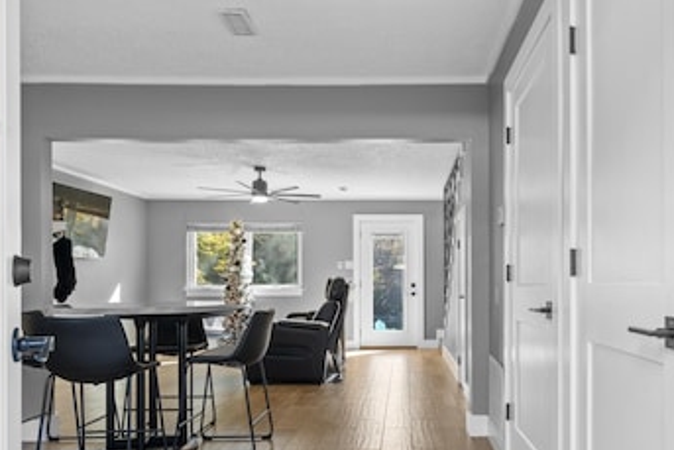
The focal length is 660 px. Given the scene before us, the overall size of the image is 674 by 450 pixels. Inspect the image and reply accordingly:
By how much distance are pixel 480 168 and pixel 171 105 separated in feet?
6.79

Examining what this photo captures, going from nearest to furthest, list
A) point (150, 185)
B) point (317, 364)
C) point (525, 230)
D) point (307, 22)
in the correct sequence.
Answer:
point (525, 230) → point (307, 22) → point (317, 364) → point (150, 185)

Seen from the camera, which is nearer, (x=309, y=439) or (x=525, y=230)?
(x=525, y=230)

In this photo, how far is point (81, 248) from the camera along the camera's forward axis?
8587 millimetres

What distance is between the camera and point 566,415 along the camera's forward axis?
2114 millimetres

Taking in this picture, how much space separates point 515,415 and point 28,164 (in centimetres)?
352

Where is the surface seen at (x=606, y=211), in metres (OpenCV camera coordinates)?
(0.76, -0.04, 1.79)

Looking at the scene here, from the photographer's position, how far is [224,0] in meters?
3.39

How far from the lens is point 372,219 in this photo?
1016cm

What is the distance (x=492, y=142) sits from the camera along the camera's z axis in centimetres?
425

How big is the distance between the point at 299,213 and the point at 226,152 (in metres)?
3.38

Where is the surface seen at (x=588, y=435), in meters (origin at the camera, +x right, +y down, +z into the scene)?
(0.77, 0.65, 1.92)

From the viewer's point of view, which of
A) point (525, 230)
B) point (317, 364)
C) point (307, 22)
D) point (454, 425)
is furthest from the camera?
point (317, 364)

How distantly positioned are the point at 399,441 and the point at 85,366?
6.08ft

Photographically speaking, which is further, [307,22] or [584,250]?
[307,22]

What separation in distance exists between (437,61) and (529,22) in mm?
1112

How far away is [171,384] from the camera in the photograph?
21.8 feet

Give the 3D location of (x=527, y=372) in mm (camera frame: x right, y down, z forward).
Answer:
(854, 659, 2844)

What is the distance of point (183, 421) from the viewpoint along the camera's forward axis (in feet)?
12.9

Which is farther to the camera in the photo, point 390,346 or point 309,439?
point 390,346

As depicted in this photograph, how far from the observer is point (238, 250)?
775cm

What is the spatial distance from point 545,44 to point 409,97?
1.93 meters

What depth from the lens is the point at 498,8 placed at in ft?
10.8
